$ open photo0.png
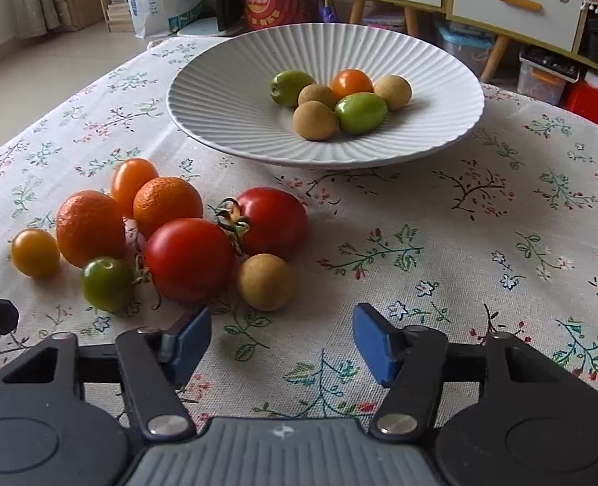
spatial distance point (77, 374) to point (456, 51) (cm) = 118.5
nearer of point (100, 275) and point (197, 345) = point (197, 345)
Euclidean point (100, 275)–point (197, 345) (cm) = 7.8
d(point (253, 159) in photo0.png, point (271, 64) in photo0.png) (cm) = 15.2
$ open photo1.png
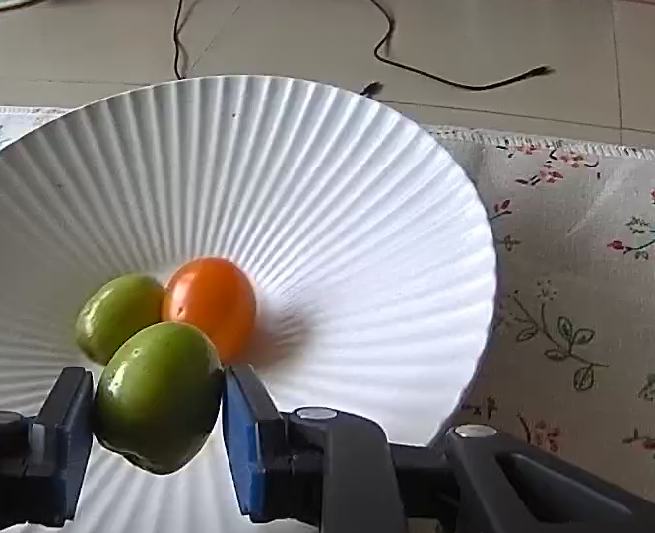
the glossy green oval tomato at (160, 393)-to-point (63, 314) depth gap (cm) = 11.3
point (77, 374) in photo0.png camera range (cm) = 6.9
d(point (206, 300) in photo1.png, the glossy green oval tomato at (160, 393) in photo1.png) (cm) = 8.9
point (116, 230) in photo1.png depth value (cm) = 27.1
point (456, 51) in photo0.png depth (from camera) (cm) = 96.8
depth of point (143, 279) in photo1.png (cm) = 23.6
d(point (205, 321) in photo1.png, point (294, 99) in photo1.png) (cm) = 10.2
